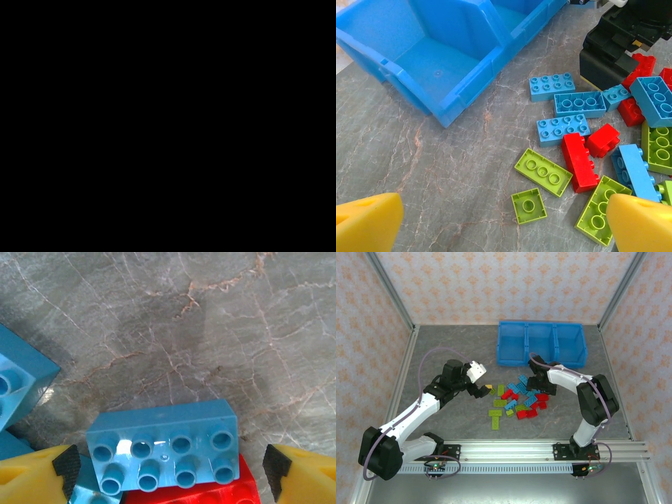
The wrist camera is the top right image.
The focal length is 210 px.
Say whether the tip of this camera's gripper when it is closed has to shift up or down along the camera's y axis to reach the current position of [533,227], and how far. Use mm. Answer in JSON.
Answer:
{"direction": "down", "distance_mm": 79}

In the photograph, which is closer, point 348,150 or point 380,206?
point 380,206

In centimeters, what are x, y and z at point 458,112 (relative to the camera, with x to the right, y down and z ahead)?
(-6.2, -2.0, 29.4)

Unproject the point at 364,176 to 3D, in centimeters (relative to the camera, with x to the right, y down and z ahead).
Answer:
(-20.0, 7.3, 29.7)

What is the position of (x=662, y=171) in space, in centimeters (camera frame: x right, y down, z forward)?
(18.3, 5.1, 23.3)

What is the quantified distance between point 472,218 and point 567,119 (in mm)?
173

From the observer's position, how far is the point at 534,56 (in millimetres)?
366

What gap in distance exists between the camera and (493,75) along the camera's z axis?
0.319 meters

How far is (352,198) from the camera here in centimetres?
28.3

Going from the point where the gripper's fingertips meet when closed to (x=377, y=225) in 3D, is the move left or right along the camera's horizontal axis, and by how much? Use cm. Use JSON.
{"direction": "left", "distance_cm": 4.8}

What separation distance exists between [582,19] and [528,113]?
23.9cm

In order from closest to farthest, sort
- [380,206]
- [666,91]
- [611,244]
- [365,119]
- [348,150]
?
[380,206] → [611,244] → [666,91] → [348,150] → [365,119]

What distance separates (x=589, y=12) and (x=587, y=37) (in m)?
0.230

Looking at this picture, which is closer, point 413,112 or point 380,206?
point 380,206

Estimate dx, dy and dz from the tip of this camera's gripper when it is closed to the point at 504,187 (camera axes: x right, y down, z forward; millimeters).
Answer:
(2, 42, 167)

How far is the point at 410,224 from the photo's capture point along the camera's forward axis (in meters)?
0.255

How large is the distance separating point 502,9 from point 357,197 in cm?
43.8

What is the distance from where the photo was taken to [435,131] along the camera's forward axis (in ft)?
1.042

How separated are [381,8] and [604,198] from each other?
0.443 meters

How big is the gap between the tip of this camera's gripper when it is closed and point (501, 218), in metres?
0.167

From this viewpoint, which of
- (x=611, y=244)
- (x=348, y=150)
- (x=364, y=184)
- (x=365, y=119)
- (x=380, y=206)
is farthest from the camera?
(x=365, y=119)

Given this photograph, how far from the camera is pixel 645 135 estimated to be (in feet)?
0.826

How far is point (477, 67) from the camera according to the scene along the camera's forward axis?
29.3 centimetres

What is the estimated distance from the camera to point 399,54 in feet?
1.358

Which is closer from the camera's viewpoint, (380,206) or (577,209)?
(380,206)

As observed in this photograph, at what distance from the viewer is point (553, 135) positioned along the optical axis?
0.264m

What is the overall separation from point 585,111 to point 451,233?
22.7cm
